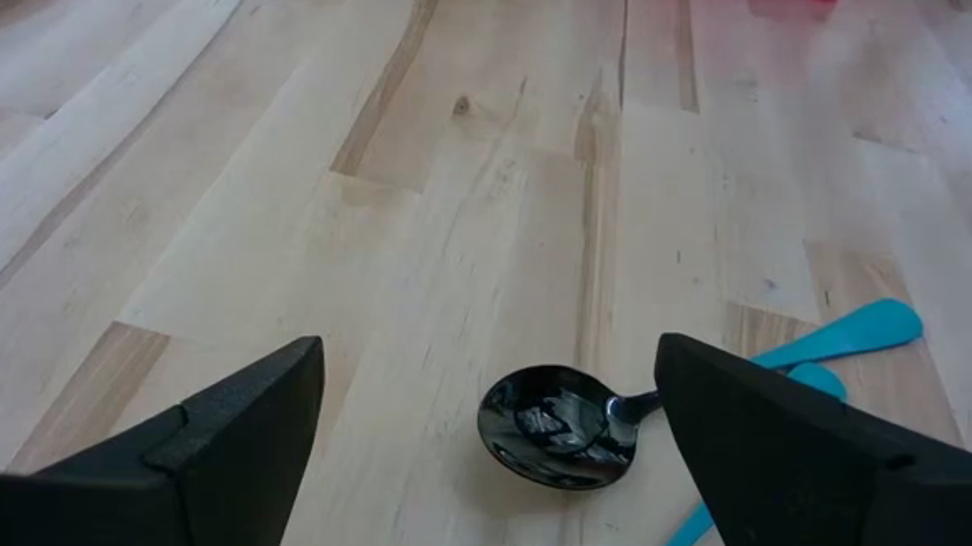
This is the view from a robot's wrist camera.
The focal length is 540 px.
- forward gap from fingertips along the approach axis to the spoon at (x=558, y=424): 3.6 cm
- lateral and vertical end effector move to the spoon at (x=558, y=424): Right by 2.4 cm, down by 4.3 cm
